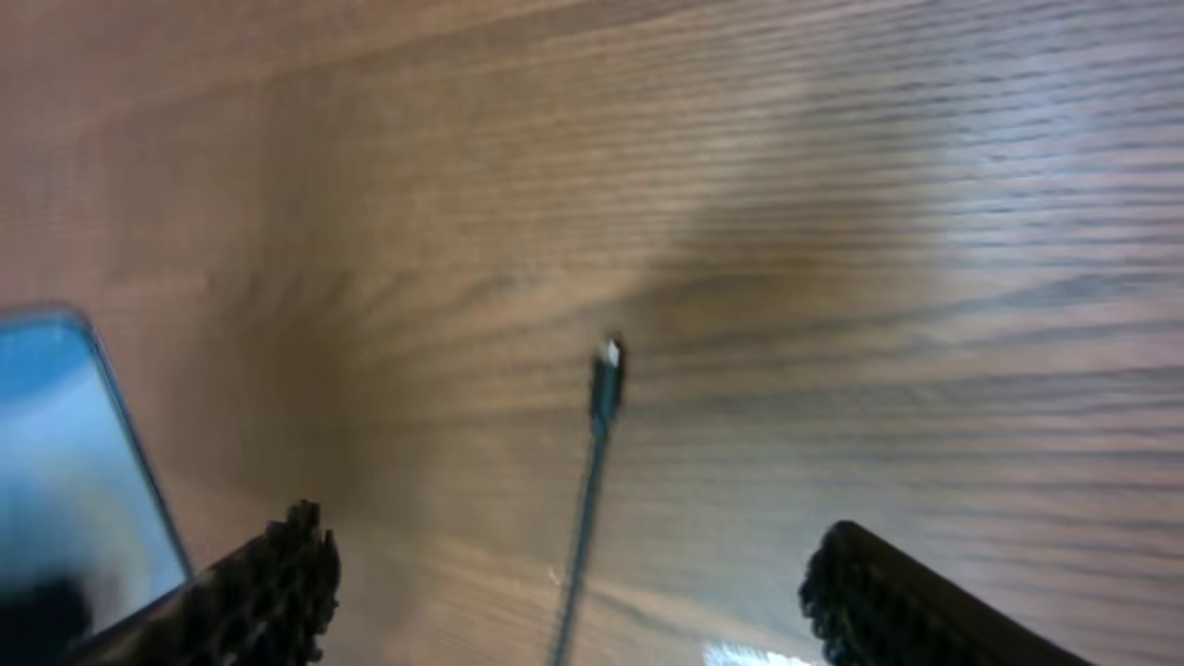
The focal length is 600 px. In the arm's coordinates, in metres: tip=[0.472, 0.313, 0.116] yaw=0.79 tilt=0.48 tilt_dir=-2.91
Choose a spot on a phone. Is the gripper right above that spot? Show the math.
Phone: pixel (93, 554)
Where the gripper would land: (730, 380)
Offset right in the image ≈ -0.137 m
Offset up in the image ≈ -0.033 m
Image right, in the arm's axes = (cos(yaw), sin(yaw)) = (cos(0.79), sin(0.79)) = (0.704, 0.710)
Image up, in the arm's axes = (-sin(yaw), cos(yaw)) = (-0.710, 0.704)
Move = offset right × image right + offset up × image up = -0.137 × (0.704, 0.710) + (-0.033) × (-0.710, 0.704) = (-0.073, -0.121) m
New position = tip + move = (0.472, 0.313) + (-0.073, -0.121) = (0.399, 0.192) m
Length of the move = √((-0.073)² + (-0.121)²) = 0.141 m
Lined up (within 0.02 m)? 0.141 ≥ 0.02, so no
